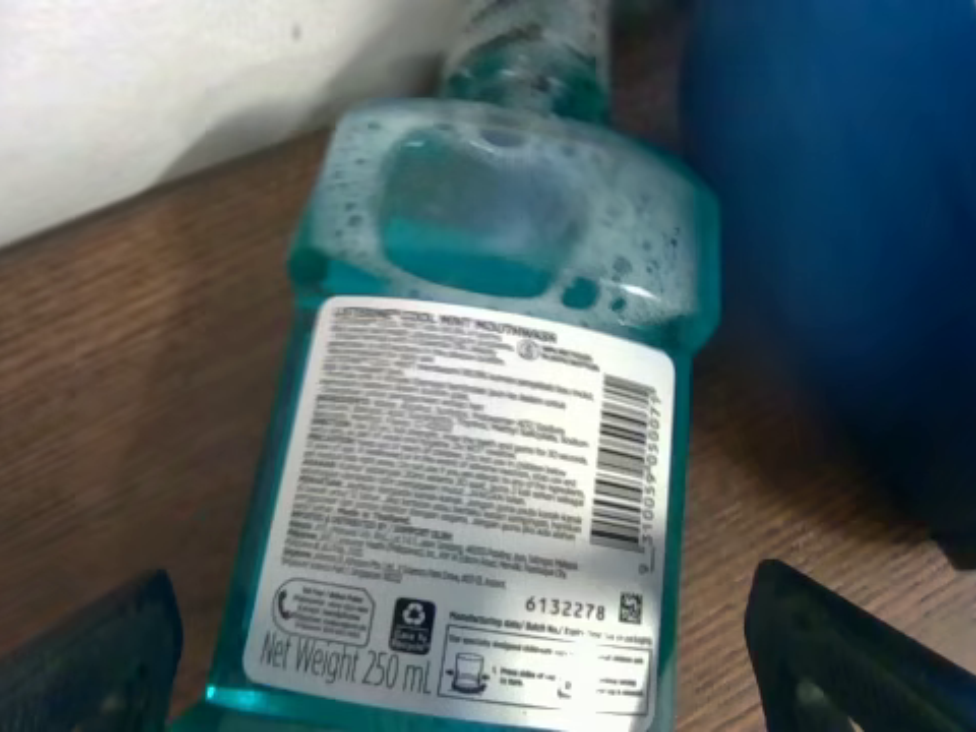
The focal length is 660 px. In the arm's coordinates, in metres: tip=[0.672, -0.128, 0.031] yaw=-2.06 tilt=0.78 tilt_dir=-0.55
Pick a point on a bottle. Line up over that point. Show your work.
Bottle: at (450, 236)
Where the gripper would land: (450, 597)
Offset right in the image ≈ -0.004 m
Offset up in the image ≈ 0.051 m
Image right, in the arm's axes = (cos(yaw), sin(yaw)) = (cos(-2.06), sin(-2.06)) = (-0.470, -0.883)
Image up, in the arm's axes = (-sin(yaw), cos(yaw)) = (0.883, -0.470)
Move = offset right · image right + offset up · image up = -0.004 · (-0.470, -0.883) + 0.051 · (0.883, -0.470) = (0.047, -0.020) m
New position = tip + move = (0.672, -0.128) + (0.047, -0.020) = (0.719, -0.148) m
Length of the move = √(0.047² + (-0.020)²) = 0.051 m
Lined up before moving (within 0.02 m)? 0.051 ≥ 0.02, so no
